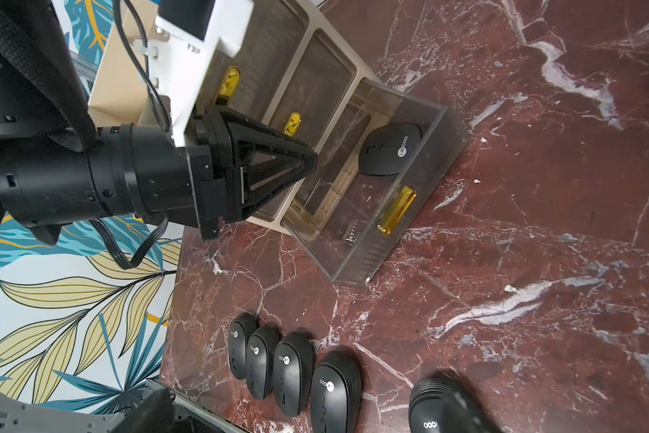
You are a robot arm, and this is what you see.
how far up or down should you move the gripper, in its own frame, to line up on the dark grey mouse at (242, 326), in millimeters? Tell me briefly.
Move the gripper 241 mm down.

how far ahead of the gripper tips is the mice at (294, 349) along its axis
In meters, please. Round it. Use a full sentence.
Along the gripper's pointing direction, the mice at (294, 349) lies ahead of the fingertips by 0.22 m.

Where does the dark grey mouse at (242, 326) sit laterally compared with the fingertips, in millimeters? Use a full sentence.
To be in line with the dark grey mouse at (242, 326), the fingertips should slide 100 mm left.

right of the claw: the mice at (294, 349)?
Nope.

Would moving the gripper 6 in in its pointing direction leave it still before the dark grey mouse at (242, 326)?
Yep.

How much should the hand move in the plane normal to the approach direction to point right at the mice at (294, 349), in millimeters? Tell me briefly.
The gripper should go 13 mm left and 201 mm down.

